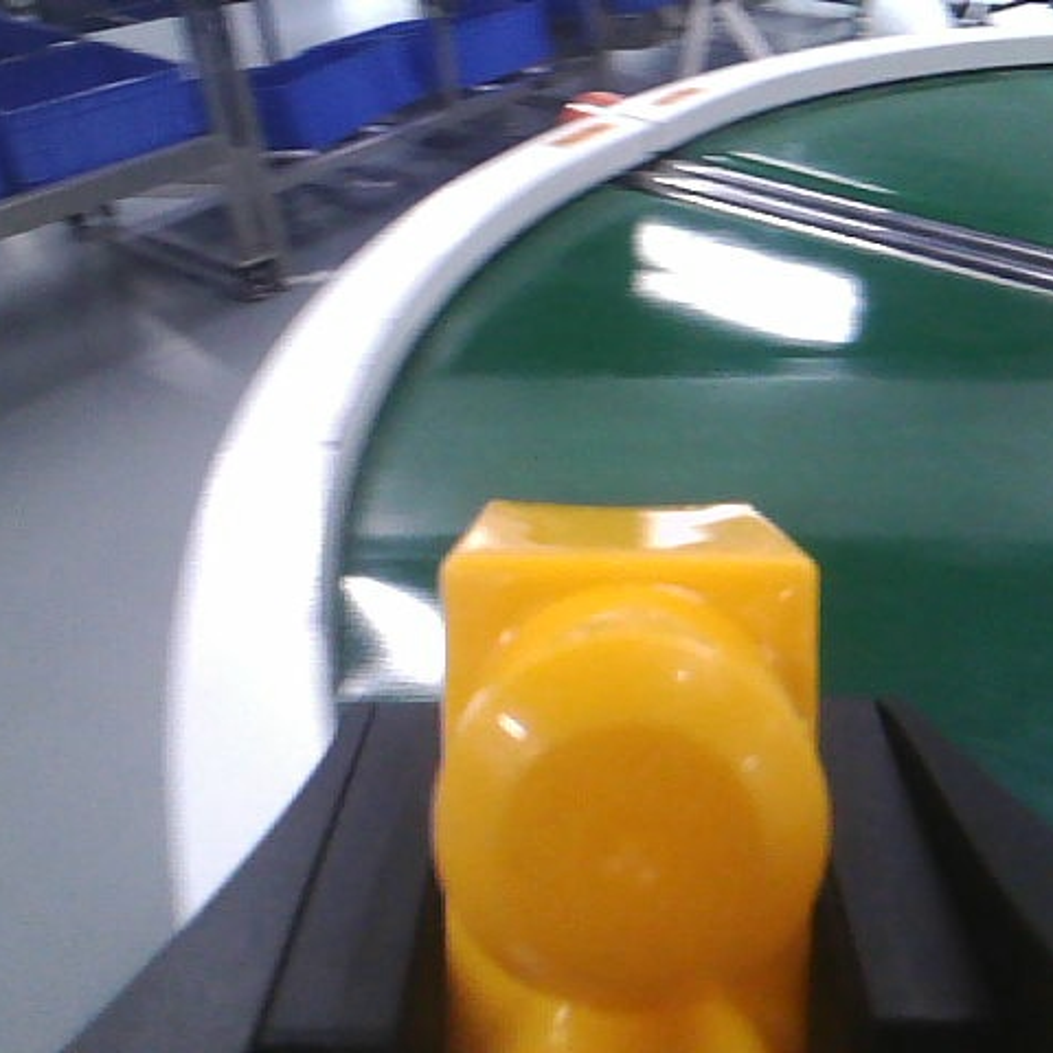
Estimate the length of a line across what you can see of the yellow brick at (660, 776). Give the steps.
True span ≈ 3.0 cm
Edge pixels: (437, 776), (825, 776)
Span in the image = 825 − 437 = 388 px
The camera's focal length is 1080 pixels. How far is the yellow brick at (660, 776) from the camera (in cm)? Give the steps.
Depth = focal length × true span ÷ span in the image = 1080 × 3.0 ÷ 388 = 8.4 cm
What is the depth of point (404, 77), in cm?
298.7
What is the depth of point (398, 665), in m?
0.514
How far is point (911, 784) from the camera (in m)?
0.100
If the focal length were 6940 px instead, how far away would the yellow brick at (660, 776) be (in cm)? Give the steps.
Depth = focal length × true span ÷ span in the image = 6940 × 3.0 ÷ 388 = 53.7 cm
